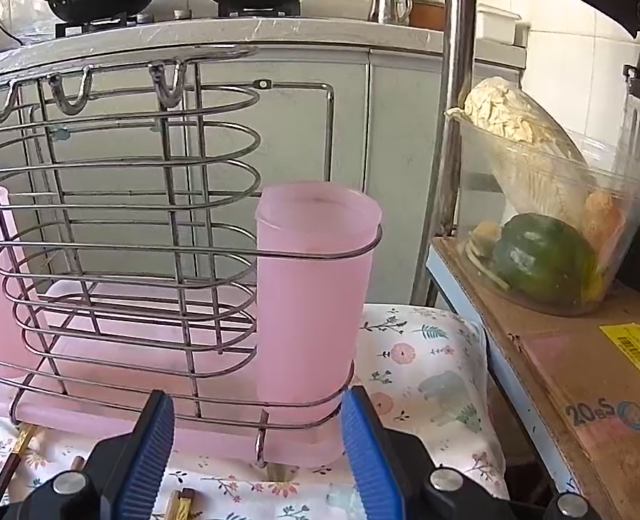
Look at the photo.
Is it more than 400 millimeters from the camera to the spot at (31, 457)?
nope
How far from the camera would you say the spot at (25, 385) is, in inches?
That's 9.3 inches.
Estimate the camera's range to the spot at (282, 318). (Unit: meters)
0.203 meters or so.
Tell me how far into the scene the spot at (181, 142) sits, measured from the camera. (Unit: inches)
Looks like 34.7 inches.
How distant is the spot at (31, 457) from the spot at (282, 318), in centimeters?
Best guess: 20.0 centimeters.
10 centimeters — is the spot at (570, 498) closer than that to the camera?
yep
